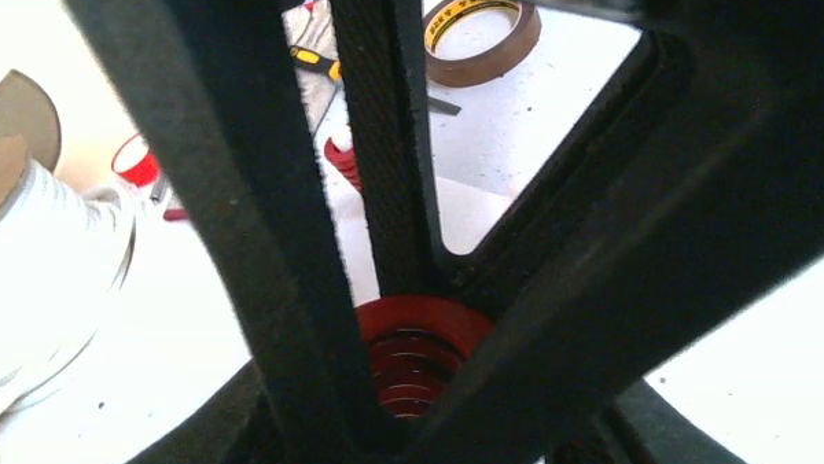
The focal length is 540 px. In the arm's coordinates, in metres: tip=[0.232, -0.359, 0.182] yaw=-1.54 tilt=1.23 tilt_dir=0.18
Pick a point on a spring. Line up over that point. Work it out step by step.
Spring: at (409, 353)
Where the gripper would land: (442, 349)
Gap right in the image ≈ 0.000 m
Gap up in the image ≈ -0.007 m
Image right, in the arm's axes = (cos(yaw), sin(yaw)) = (cos(-1.54), sin(-1.54)) = (0.031, -1.000)
Image up, in the arm's axes = (-sin(yaw), cos(yaw)) = (1.000, 0.031)
Move = gap right × image right + gap up × image up = 0.000 × (0.031, -1.000) + (-0.007) × (1.000, 0.031) = (-0.007, 0.000) m
Goal = tip + move = (0.232, -0.359) + (-0.007, 0.000) = (0.225, -0.359) m
Distance to move = √((-0.007)² + 0.000²) = 0.007 m
Lined up before the move (within 0.02 m)? 0.007 < 0.02, so yes
